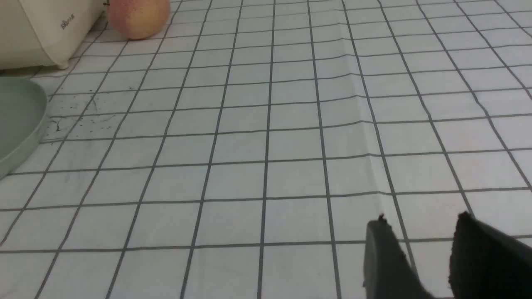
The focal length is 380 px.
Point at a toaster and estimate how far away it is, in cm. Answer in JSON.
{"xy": [42, 33], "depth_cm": 40.6}
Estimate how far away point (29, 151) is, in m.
0.344
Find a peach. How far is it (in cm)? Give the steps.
Position in the image: (139, 16)
Edge pixels: (108, 20), (167, 20)
Size in pixels = 167 - 108 = 59 px
True size ≈ 7.1 cm
Distance from the camera = focal length * true size / size in pixels = 380 * 7.1 / 59 = 45.7 cm
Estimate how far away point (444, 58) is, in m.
0.370
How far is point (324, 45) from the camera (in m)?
0.422
